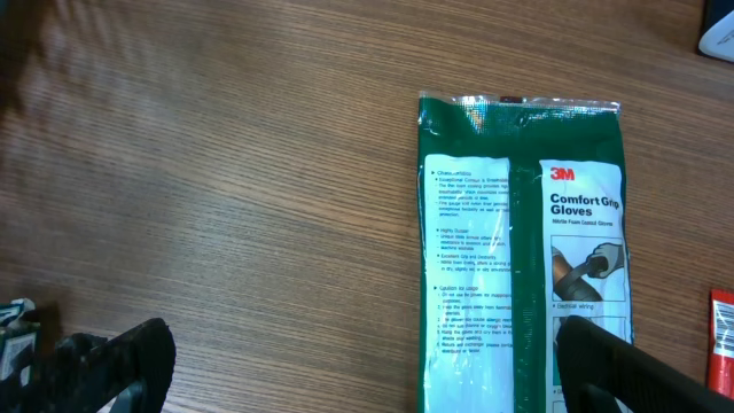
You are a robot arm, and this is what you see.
Sweeping upward from the bottom border of the picture, would the package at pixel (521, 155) be reached after the red snack packet at pixel (717, 374)? Answer: yes
If a perception system reported the red snack packet at pixel (717, 374)'s side relative to the gripper in the camera view without error, which side would it report, left or right? Answer: right
If you convert top-origin pixel y to y-up coordinates using y' = height - y, which has the smaller y', the red snack packet at pixel (717, 374) or the package? Answer: the red snack packet
If the red snack packet at pixel (717, 374) had been mistakenly moved to exactly where the package is, which way would it need to go back in the image, left or right? Answer: right
Could a small leftward step, from the camera's view, help line the gripper up with the package? Answer: no
